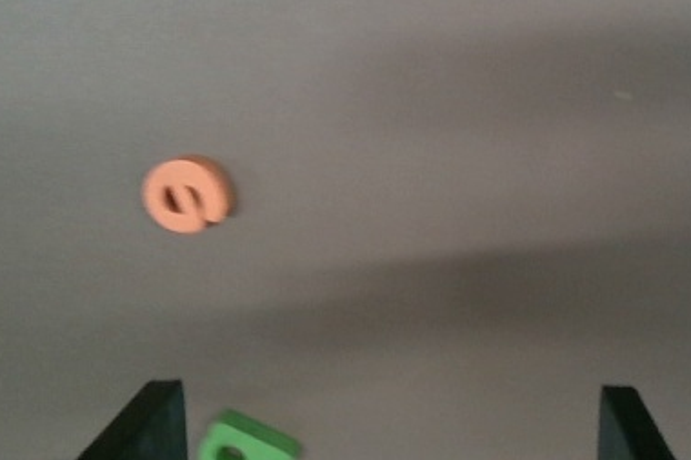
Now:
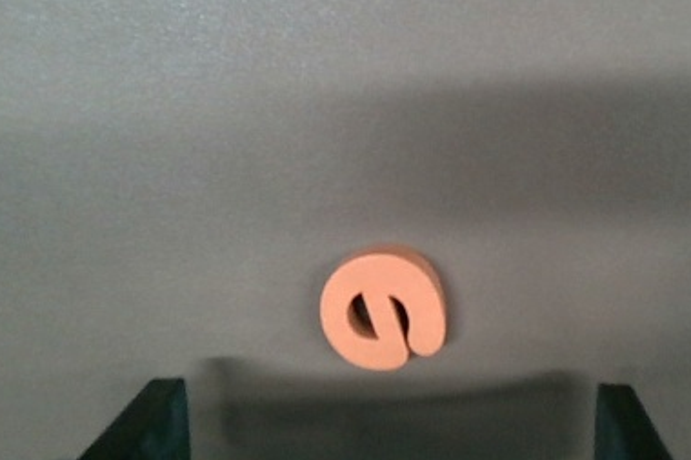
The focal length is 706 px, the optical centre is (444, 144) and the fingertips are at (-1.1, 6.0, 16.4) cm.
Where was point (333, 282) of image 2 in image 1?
[150, 180]
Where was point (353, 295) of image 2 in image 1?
[163, 188]
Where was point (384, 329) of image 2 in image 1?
[186, 207]
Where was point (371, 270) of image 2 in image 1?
[173, 170]
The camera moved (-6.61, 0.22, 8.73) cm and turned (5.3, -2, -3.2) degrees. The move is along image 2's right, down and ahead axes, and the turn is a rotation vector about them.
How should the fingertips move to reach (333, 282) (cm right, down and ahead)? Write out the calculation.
Match in image 1: (150, 180)
Lens distortion: small
Without the rotation = (150, 180) rotated by (-5.3, 2, 3.2) degrees = (173, 229)
Shift in x = 173 − 333 = -160 px
Pixels from centre = 173 − 444 = -271 px
Depth = (focal length × move right − pixels from centre × move ahead) / shift = (706 × (-6.61) − (-271) × 8.73) / (-160) = (-4666.66 − (-2365.83)) / (-160) = -2300.83 / (-160) = 14.4 cm
Right of the camera = (x − centre x) × depth / focal length = (333 − 444) × 14.4 / 706 = -2.3 cm
Down from the camera = (y − centre y) × depth / focal length = (282 − 144) × 14.4 / 706 = 2.8 cm
Offset = (right, down, depth) − fingertips = (-2.3, 2.8, 14.4) − (-1.1, 6.0, 16.4) = (-1.2, -3.2, -2.0) cm
Between the fingers? no
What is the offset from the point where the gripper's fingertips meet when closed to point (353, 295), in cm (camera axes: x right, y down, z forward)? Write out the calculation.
Match in image 1: (163, 188)
Lens distortion: small
Without the rotation = (163, 188) rotated by (-5.3, 2, 3.2) degrees = (185, 238)
Shift in x = 185 − 353 = -168 px
Pixels from centre = 185 − 444 = -259 px
Depth = (focal length × move right − pixels from centre × move ahead) / shift = (706 × (-6.61) − (-259) × 8.73) / (-168) = (-4666.66 − (-2261.07)) / (-168) = -2405.59 / (-168) = 14.3 cm
Right of the camera = (x − centre x) × depth / focal length = (353 − 444) × 14.3 / 706 = -1.8 cm
Down from the camera = (y − centre y) × depth / focal length = (295 − 144) × 14.3 / 706 = 3.1 cm
Offset = (right, down, depth) − fingertips = (-1.8, 3.1, 14.3) − (-1.1, 6.0, 16.4) = (-0.7, -2.9, -2.1) cm
Between the fingers? no
